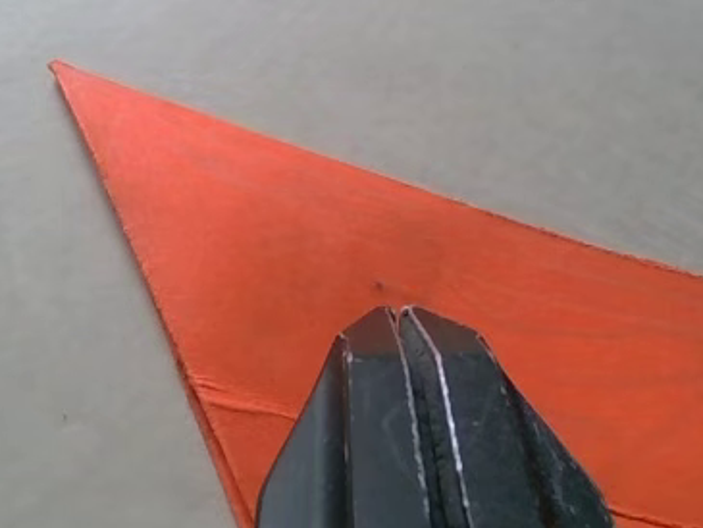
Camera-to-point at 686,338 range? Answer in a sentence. The point at 686,338 appears at a camera distance of 4.4 inches.
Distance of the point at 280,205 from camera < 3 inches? No
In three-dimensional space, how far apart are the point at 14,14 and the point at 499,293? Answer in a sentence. distance from the point at 14,14 to the point at 499,293 is roughly 3.6 inches
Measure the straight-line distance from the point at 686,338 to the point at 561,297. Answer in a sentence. Measured point to point, the point at 686,338 and the point at 561,297 are 0.7 inches apart.
